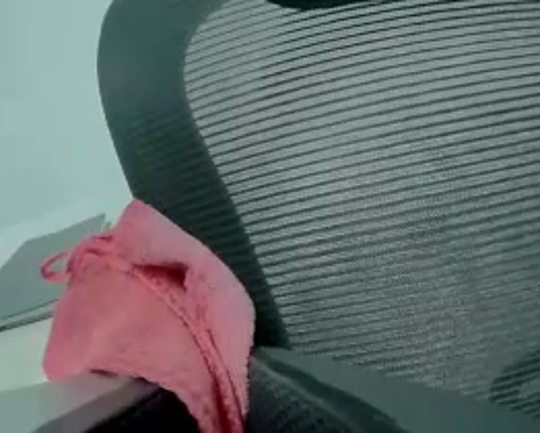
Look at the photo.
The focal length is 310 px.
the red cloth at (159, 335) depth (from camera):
3.7 inches
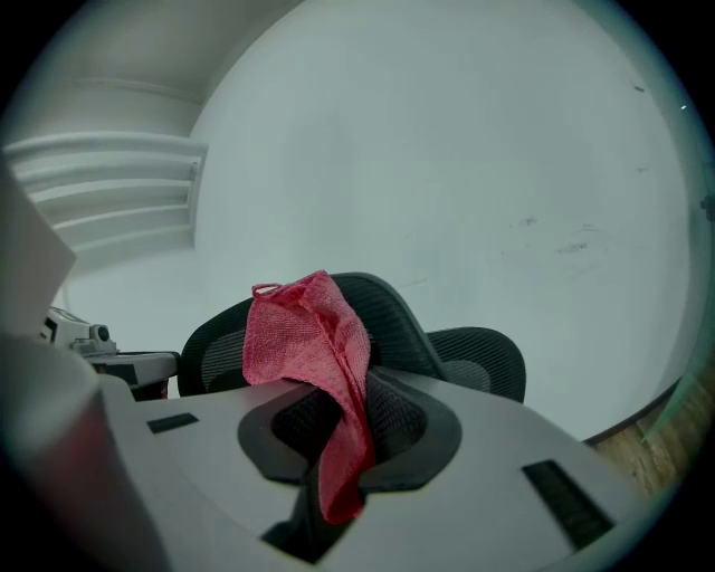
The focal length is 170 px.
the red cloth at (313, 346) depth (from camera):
4.1 inches
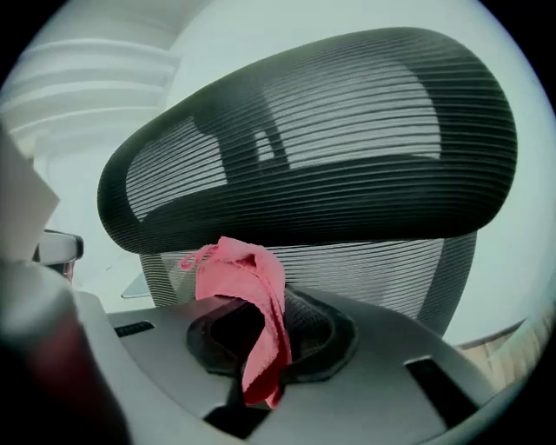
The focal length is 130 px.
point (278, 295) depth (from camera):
3.8 inches
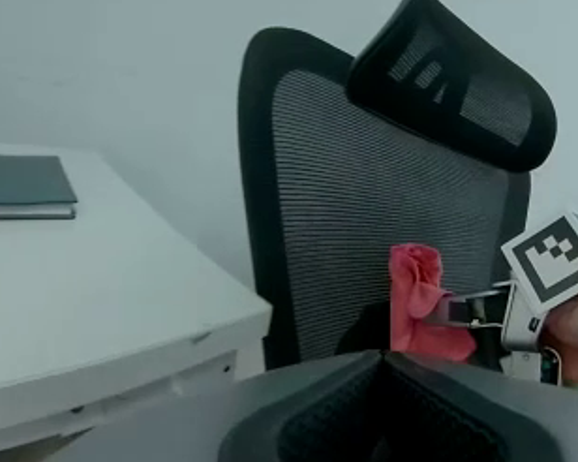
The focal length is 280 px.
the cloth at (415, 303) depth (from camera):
10.6 inches
